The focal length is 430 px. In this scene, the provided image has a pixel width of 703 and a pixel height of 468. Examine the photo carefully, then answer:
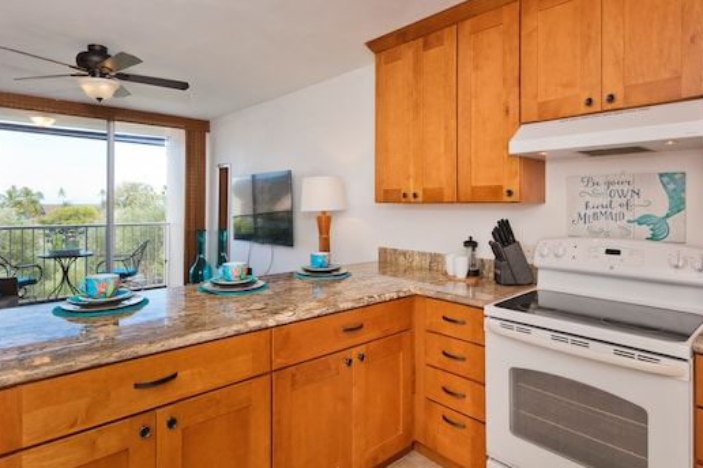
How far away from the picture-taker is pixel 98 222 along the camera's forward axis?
5.11m

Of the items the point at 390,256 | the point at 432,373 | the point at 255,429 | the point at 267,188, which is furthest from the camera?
the point at 267,188

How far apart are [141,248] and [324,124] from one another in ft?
11.0

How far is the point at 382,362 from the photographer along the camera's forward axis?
6.70 feet

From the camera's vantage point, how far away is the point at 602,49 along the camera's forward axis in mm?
1876

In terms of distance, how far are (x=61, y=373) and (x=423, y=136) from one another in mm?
2126

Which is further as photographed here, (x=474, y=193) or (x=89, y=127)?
(x=89, y=127)

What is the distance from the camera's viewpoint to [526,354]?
66.1 inches

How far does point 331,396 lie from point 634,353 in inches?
44.4

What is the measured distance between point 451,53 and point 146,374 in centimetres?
219

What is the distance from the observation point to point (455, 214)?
2.79 m

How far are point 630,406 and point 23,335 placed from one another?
1966mm

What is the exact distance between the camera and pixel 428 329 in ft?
6.99

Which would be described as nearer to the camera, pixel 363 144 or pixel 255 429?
pixel 255 429

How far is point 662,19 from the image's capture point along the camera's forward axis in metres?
1.72

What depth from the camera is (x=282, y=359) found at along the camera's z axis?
63.7 inches

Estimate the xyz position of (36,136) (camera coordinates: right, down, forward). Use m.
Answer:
(-3.43, -1.06, 4.70)

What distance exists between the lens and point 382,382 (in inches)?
80.5

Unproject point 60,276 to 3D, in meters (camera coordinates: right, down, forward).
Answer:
(-3.47, 0.52, 5.11)

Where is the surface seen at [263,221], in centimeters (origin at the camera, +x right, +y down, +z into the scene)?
(-93, -13, 453)

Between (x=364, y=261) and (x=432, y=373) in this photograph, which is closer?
(x=432, y=373)

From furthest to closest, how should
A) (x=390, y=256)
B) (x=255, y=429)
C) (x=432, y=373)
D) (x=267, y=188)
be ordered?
1. (x=267, y=188)
2. (x=390, y=256)
3. (x=432, y=373)
4. (x=255, y=429)

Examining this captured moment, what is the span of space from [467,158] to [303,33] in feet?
4.45
